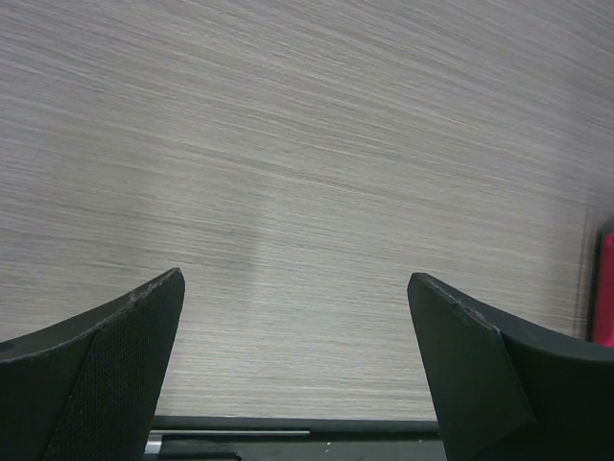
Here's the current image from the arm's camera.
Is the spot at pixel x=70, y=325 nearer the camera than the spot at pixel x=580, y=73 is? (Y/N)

Y.

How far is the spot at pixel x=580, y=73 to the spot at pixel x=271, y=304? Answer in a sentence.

The distance is about 19.9 inches.

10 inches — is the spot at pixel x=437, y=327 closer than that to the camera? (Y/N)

Y.

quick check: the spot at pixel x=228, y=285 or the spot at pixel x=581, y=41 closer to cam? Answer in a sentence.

That's the spot at pixel x=228, y=285.

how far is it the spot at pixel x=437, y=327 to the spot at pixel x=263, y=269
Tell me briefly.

Roughly 9.4 inches.

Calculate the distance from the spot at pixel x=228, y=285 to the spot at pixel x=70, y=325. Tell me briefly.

Somewhere around 9.6 inches.

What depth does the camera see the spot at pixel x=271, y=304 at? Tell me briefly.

Depth: 13.6 inches.

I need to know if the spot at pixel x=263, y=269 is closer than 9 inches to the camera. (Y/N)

N.

